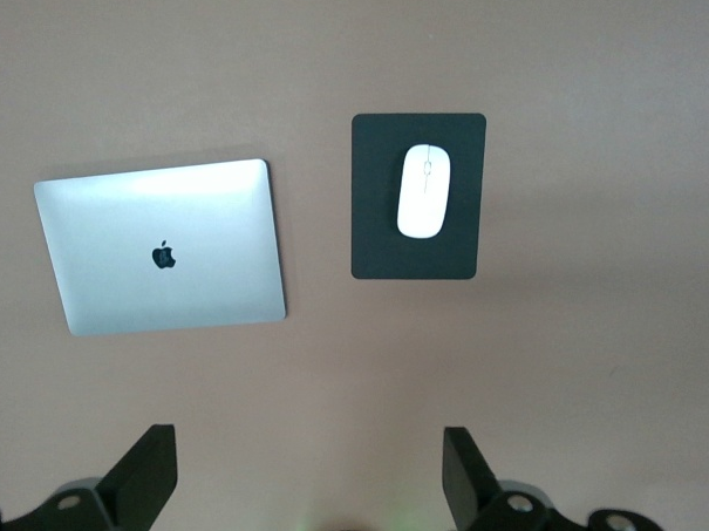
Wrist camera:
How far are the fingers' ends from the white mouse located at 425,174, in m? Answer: 0.434 m
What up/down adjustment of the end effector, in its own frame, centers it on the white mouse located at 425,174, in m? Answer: 0.152 m up
